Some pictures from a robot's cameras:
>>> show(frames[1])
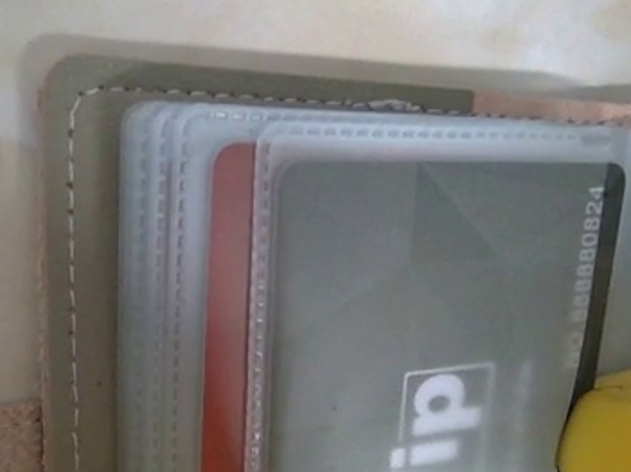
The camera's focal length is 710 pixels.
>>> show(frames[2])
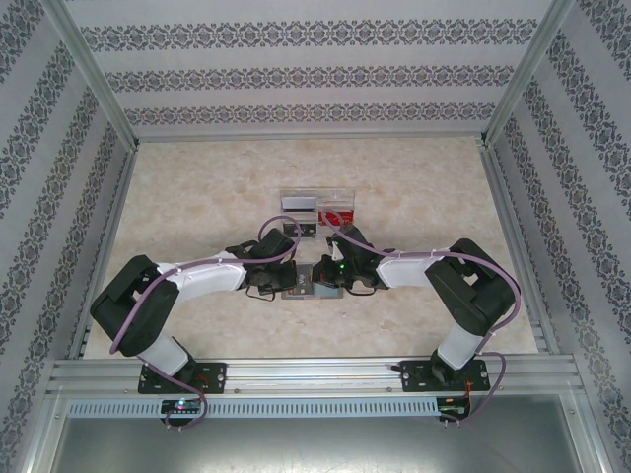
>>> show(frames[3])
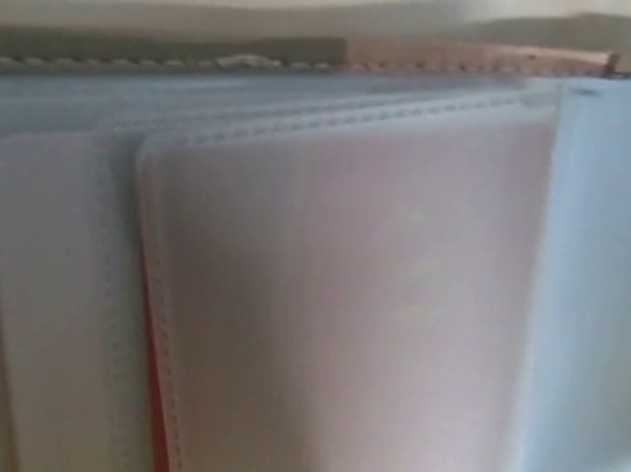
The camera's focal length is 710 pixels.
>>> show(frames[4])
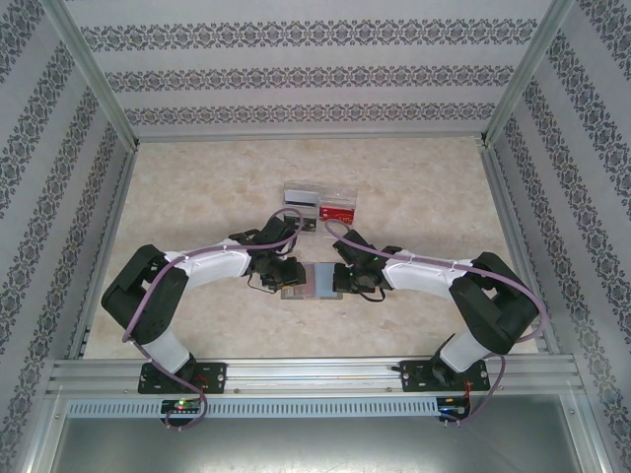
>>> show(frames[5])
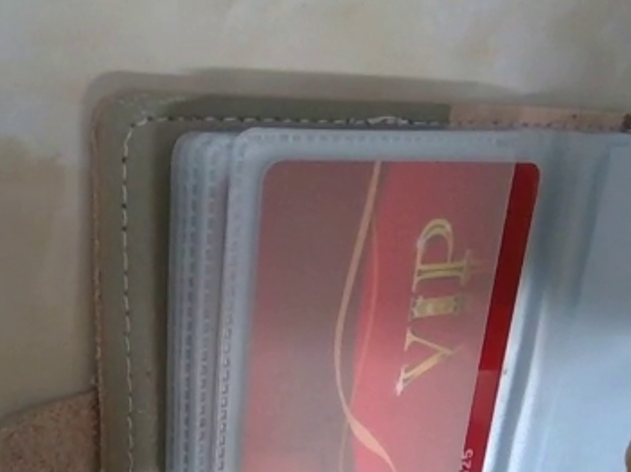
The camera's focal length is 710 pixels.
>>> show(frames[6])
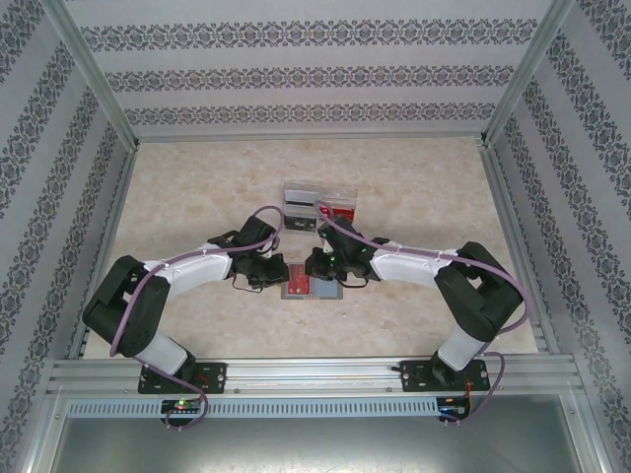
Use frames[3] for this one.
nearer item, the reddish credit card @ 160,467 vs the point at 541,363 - the reddish credit card @ 160,467
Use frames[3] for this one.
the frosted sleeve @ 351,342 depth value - 9.2 centimeters
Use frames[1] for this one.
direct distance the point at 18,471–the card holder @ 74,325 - 2.0 centimeters
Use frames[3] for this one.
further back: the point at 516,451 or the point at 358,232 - the point at 516,451
